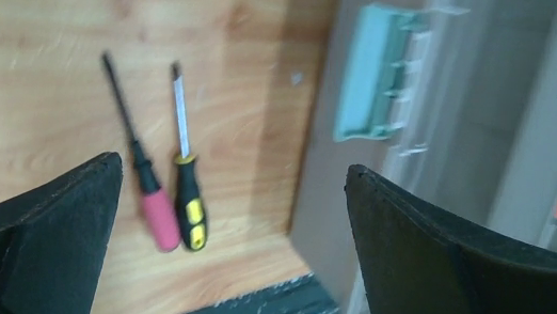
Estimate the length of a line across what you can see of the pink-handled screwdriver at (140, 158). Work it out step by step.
True span ≈ 16.1 cm
Opposite edges: (105, 52), (171, 250)
Span in the image = √((171 - 105)² + (250 - 52)²) = 209 px
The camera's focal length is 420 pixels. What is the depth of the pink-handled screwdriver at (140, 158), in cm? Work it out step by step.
Depth = focal length × true span / span in the image = 420 × 16.1 / 209 = 32.4 cm
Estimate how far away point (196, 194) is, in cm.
33.2
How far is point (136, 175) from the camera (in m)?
0.321
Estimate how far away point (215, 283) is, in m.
0.399
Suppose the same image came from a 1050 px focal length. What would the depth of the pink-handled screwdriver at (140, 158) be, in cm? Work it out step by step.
Depth = focal length × true span / span in the image = 1050 × 16.1 / 209 = 80.9 cm
